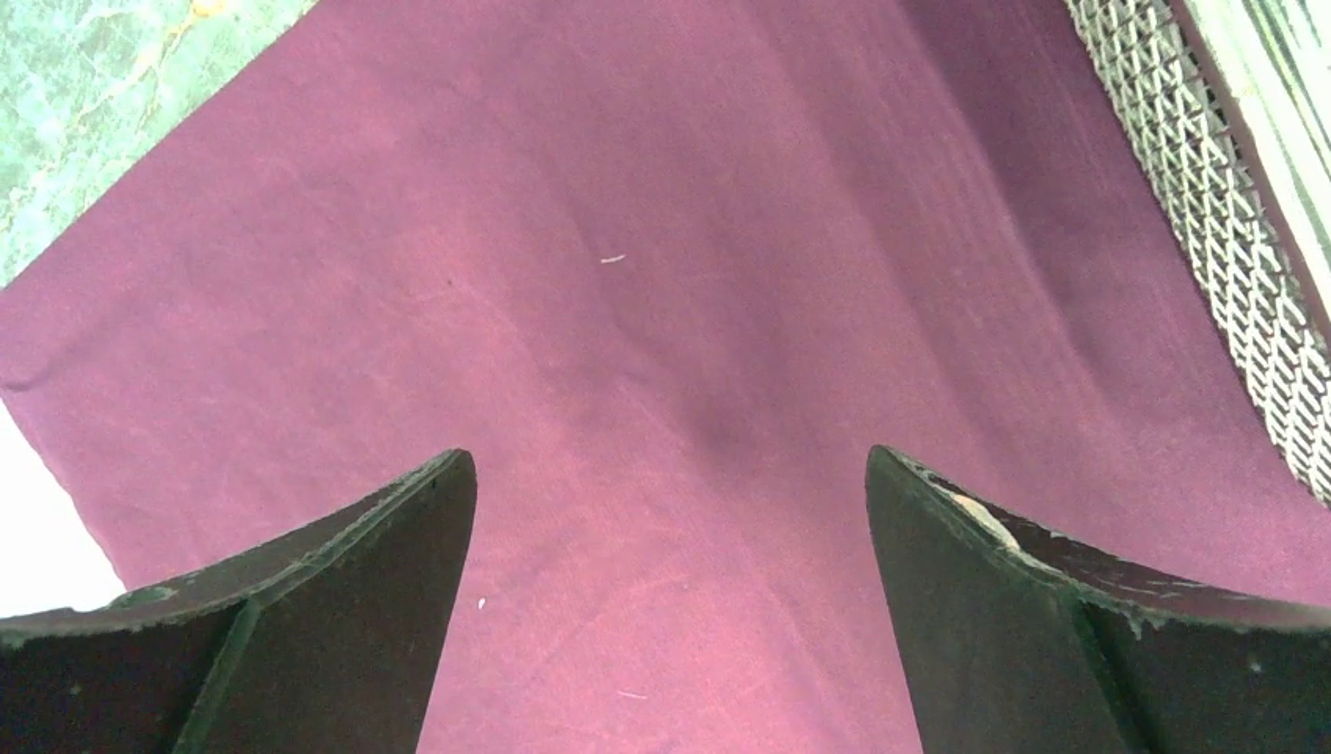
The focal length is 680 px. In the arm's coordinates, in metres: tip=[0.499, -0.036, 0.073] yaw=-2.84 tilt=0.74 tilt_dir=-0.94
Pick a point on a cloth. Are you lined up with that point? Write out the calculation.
Cloth: pixel (658, 250)
Going straight down, the gripper lands at: (721, 406)
Error right in the picture ~ -0.018 m
Error up in the picture ~ 0.045 m
Picture right, in the arm's axes = (cos(yaw), sin(yaw)) = (cos(-2.84), sin(-2.84)) = (-0.955, -0.297)
Picture up, in the arm's axes = (-sin(yaw), cos(yaw)) = (0.297, -0.955)
Move = error right * picture right + error up * picture up = -0.018 * (-0.955, -0.297) + 0.045 * (0.297, -0.955) = (0.031, -0.038) m
Goal = tip + move = (0.499, -0.036) + (0.031, -0.038) = (0.530, -0.074) m
Distance to move = sqrt(0.031**2 + (-0.038)**2) = 0.049 m
Lined up (within 0.02 m)? 0.049 >= 0.02, so no
